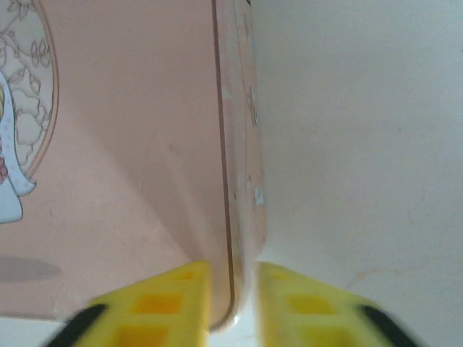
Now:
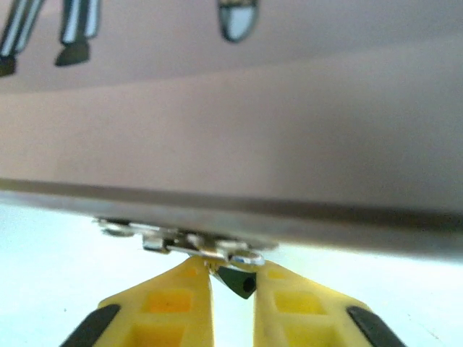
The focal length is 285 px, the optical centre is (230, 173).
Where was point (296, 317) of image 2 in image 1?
on the gripper
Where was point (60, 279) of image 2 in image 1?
out of view
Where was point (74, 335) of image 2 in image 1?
on the gripper
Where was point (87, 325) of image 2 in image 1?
on the gripper
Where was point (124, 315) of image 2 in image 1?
on the gripper
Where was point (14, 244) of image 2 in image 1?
out of view
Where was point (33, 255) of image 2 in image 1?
out of view
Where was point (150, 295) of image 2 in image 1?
on the gripper
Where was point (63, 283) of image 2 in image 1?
out of view
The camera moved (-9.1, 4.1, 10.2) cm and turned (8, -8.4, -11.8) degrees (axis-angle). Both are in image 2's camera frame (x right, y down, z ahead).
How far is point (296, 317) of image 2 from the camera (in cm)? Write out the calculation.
In image 1: it moves with the camera, so can't triangulate
Depth by eye ≈ 6.0 cm
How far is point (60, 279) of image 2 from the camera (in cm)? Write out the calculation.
In image 1: out of view, so can't triangulate
Depth by eye ≈ 14.5 cm
